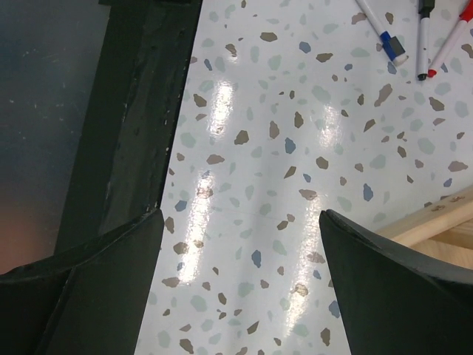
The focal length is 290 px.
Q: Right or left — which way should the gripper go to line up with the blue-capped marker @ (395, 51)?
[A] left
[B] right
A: B
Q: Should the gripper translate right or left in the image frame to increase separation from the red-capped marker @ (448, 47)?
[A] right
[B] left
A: B
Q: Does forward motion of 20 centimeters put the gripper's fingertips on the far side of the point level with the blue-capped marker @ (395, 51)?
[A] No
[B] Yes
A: A
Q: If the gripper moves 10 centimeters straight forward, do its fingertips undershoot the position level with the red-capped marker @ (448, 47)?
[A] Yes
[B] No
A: A
